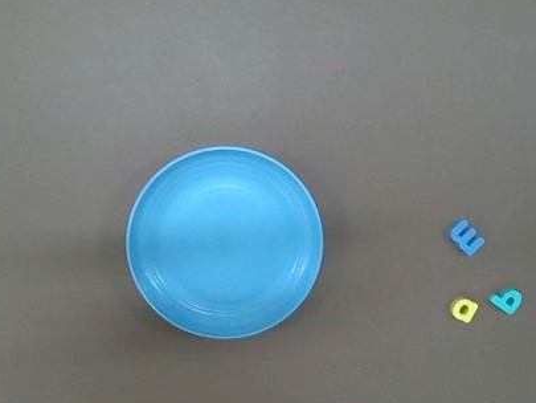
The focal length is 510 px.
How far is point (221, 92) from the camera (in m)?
0.513
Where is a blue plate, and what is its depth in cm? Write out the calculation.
Pixel: (224, 237)
Endpoints: (127, 243), (322, 243)
Apparent span = 322 − 127 = 195 px
Actual span ≈ 19.6 cm
Distance = focal length × actual span / apparent span = 510 × 19.6 / 195 = 51.3 cm
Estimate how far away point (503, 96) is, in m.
0.524
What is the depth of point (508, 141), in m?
0.532
